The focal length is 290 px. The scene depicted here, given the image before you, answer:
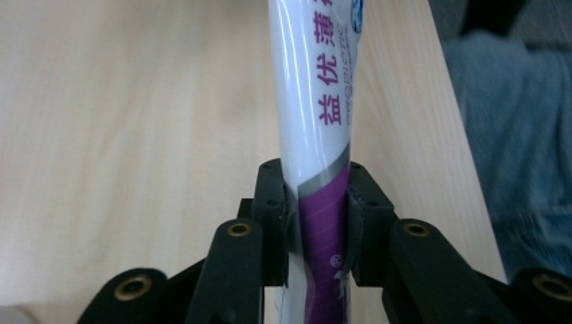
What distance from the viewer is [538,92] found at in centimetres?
24.8

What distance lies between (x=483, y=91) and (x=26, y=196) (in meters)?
0.381

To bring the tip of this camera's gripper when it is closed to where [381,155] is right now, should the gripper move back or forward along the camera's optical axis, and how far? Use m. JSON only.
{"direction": "forward", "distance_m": 0.077}

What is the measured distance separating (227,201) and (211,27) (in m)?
0.155

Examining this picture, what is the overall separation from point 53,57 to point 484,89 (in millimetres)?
389

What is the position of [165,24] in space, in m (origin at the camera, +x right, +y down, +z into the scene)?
(-0.107, -0.122, 0.259)

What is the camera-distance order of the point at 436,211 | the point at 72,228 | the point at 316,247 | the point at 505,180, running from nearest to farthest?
the point at 316,247 < the point at 436,211 < the point at 72,228 < the point at 505,180

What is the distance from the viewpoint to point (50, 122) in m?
0.237

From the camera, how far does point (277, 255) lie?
7.8cm

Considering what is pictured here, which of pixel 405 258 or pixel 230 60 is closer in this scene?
pixel 405 258

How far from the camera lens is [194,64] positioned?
238 millimetres

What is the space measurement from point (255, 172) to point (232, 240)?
13.3 cm

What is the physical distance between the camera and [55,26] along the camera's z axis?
27.8 cm

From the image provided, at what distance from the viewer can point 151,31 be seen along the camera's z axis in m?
0.258

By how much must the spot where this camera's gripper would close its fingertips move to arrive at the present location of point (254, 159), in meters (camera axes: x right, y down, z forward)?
(-0.031, -0.009, 0.088)

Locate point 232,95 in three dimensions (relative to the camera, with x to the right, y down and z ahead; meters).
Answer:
(-0.040, -0.051, 0.222)

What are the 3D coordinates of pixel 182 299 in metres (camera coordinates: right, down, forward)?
(-0.022, 0.030, 0.063)

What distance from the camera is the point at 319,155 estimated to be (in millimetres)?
80

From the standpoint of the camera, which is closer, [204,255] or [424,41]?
[204,255]

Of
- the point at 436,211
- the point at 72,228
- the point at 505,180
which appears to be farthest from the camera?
the point at 505,180

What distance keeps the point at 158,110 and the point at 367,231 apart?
0.202 m

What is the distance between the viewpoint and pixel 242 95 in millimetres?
221

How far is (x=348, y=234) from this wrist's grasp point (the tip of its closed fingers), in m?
0.033

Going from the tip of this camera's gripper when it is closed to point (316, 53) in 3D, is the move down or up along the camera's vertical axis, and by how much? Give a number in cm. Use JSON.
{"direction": "up", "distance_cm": 3.6}

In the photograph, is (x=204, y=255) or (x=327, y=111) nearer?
(x=327, y=111)

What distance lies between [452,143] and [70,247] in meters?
0.262

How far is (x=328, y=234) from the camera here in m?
0.083
